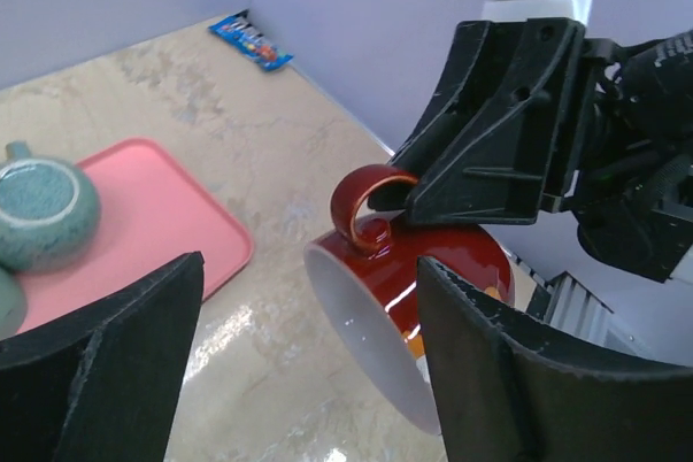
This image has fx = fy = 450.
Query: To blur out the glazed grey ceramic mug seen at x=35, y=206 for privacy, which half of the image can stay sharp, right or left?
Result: right
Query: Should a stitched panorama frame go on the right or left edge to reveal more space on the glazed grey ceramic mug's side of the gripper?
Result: left
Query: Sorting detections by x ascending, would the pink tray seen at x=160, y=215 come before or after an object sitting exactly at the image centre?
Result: before
